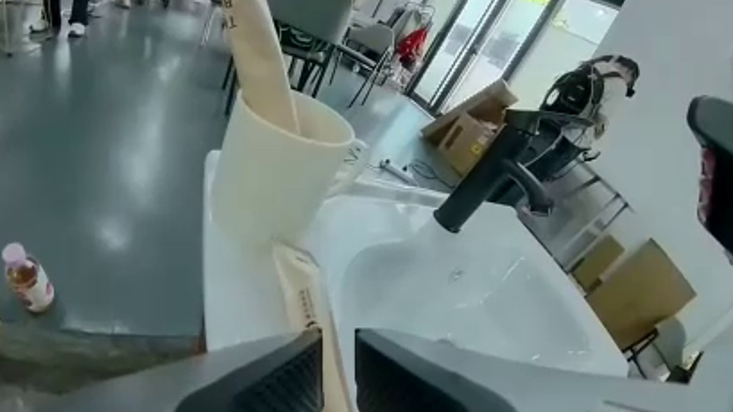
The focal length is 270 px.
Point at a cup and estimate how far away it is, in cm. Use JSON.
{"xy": [273, 181], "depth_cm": 16.9}
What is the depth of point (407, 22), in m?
3.846
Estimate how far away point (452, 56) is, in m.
3.786
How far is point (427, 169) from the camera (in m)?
2.037
